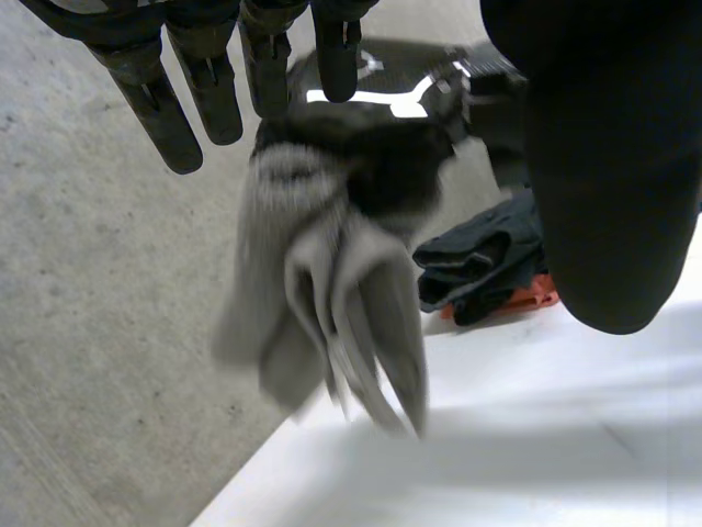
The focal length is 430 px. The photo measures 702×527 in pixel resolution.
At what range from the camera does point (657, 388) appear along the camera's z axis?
1.191ft

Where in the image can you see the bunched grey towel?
[328,318]

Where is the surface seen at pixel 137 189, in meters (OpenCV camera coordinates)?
(-0.324, -0.118, 0.648)

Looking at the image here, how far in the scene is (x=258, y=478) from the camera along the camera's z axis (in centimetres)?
59.0

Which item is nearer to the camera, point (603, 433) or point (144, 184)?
point (603, 433)

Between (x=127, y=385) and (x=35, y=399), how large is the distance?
10.1 cm

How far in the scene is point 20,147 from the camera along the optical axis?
55.5 cm

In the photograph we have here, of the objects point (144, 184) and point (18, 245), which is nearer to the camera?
point (18, 245)

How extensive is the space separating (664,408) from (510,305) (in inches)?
10.90

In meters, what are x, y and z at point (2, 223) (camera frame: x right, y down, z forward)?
(-0.427, -0.054, 0.522)

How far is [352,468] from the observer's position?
1.601ft

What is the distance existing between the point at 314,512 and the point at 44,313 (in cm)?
40.3

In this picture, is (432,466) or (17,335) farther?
(17,335)

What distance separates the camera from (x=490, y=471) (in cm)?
37.6

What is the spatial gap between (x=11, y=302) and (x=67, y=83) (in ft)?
1.069

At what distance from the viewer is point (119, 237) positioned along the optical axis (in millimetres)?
611

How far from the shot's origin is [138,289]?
61.2 cm

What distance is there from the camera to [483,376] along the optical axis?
51.4 cm
